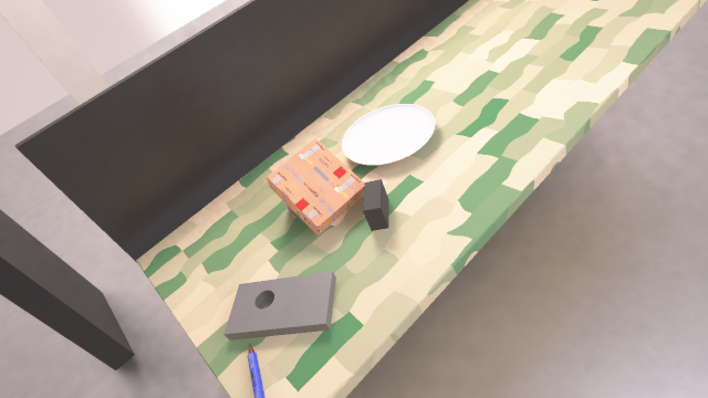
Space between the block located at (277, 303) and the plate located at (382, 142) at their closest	28.1 centimetres
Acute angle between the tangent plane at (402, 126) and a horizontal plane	0°
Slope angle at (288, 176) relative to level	30°
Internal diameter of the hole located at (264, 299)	3.9 centimetres
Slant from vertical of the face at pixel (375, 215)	1°
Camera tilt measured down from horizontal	41°
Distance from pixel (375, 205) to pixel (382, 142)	26.9 centimetres
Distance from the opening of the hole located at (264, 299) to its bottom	1.9 centimetres
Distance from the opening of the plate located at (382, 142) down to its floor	2.0 centimetres
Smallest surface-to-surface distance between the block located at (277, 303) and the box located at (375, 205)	12.0 centimetres
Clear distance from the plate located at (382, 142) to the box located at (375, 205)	8.5 centimetres
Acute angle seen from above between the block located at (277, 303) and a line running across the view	4°
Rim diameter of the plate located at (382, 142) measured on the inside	22.2 centimetres
